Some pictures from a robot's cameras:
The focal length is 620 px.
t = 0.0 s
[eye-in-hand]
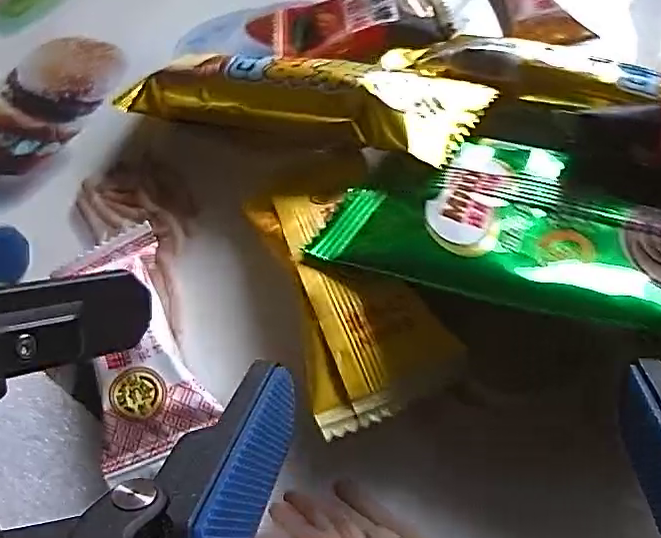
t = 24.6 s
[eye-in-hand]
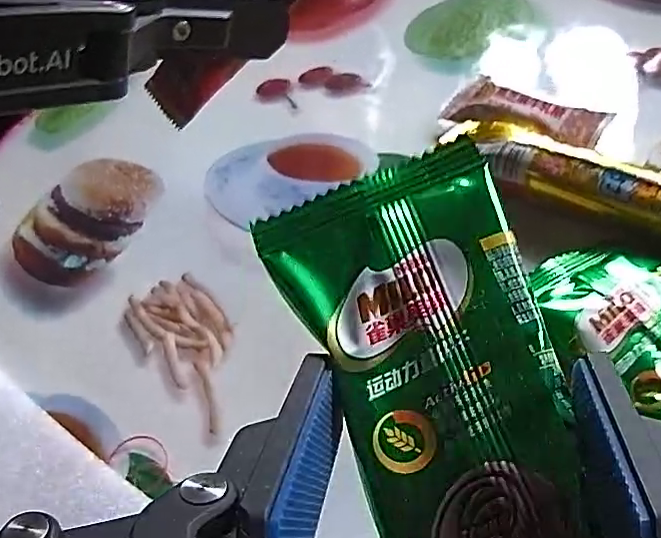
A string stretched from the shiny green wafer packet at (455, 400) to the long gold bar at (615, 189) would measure 12.3 centimeters.
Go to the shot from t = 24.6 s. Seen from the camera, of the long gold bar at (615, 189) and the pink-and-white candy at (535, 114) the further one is the pink-and-white candy.
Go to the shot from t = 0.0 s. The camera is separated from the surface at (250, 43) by 23.7 centimeters.
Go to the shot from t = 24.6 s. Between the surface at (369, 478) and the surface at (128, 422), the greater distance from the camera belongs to the surface at (128, 422).
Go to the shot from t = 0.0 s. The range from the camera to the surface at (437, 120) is 15.5 centimeters.
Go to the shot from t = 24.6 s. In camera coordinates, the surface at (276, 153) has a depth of 29.4 centimeters.
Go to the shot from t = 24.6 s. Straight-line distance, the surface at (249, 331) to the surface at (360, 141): 10.8 centimeters.
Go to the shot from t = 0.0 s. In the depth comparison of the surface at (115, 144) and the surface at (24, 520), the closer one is the surface at (24, 520).
